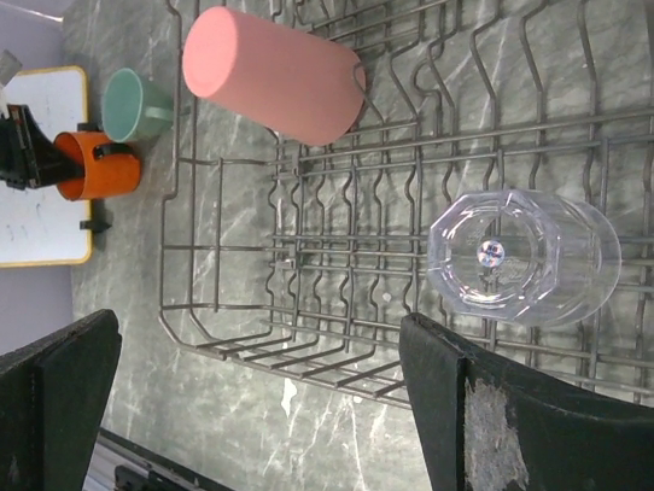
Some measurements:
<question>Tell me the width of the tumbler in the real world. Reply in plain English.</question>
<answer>The real width of the tumbler is roughly 7 centimetres.</answer>
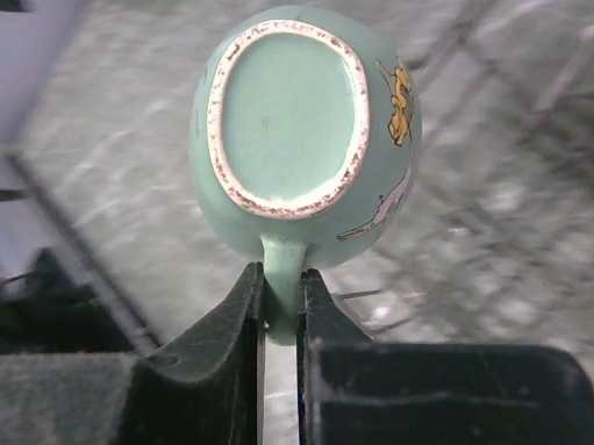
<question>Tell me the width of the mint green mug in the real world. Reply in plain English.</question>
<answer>The real width of the mint green mug is roughly 7 centimetres.</answer>
